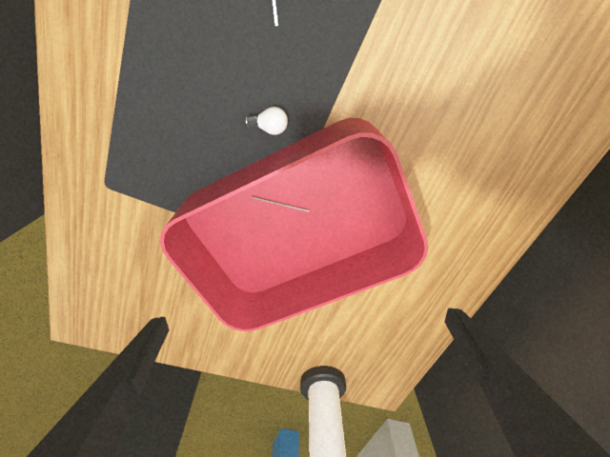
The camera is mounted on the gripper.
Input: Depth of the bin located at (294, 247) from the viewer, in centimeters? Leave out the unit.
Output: 47.8
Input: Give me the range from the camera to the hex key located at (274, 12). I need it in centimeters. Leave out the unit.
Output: 33.5
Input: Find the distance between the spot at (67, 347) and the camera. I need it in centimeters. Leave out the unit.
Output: 168.4
